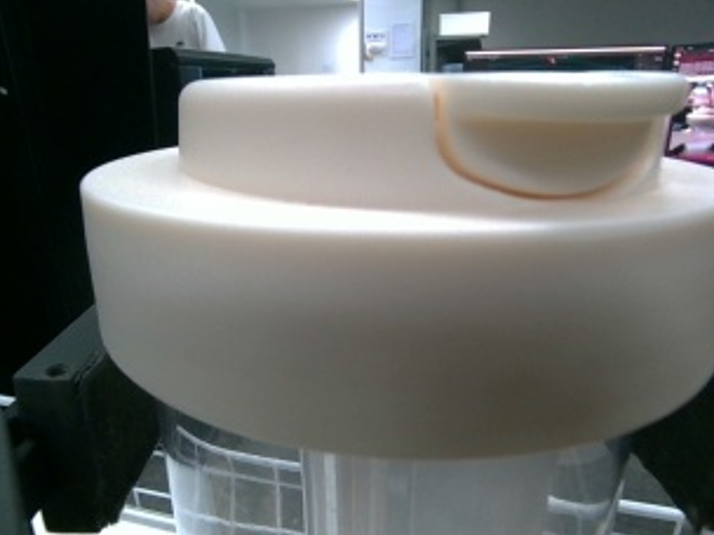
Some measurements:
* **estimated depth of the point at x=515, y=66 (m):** 1.8
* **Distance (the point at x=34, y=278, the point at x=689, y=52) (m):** 2.0
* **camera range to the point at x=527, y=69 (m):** 1.8
